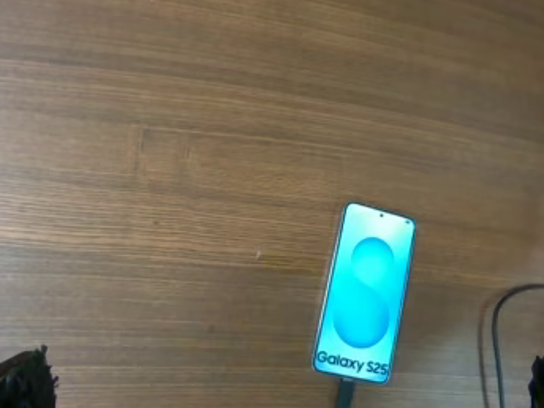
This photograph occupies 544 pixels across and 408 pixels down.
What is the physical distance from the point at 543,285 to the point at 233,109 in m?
0.34

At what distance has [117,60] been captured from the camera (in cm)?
42.3

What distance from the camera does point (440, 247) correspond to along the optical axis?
1.533 feet

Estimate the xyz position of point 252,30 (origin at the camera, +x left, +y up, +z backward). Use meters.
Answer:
(0.017, 0.153, -0.454)

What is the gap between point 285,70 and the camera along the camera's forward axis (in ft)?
1.50

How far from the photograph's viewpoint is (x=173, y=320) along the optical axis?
40.3 centimetres

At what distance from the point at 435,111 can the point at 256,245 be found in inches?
8.64

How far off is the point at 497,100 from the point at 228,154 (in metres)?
0.28

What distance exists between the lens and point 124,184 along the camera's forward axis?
410mm

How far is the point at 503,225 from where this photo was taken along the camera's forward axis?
487 millimetres

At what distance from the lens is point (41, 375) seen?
3.74 inches

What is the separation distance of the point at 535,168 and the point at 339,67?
229mm

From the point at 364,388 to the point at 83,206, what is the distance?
0.27 m

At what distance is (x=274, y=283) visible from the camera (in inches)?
16.78

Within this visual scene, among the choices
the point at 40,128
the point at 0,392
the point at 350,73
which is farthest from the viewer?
the point at 350,73

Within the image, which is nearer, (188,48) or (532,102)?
(188,48)

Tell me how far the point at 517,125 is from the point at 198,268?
1.147 feet

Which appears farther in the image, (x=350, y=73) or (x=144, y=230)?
(x=350, y=73)

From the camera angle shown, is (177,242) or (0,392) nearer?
(0,392)

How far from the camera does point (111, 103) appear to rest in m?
0.42

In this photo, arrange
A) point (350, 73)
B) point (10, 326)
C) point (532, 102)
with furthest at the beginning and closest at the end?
1. point (532, 102)
2. point (350, 73)
3. point (10, 326)

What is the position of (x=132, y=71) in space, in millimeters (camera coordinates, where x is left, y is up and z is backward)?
(113, 108, -424)

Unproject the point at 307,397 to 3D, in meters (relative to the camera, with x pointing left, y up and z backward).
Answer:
(-0.030, -0.159, -0.419)
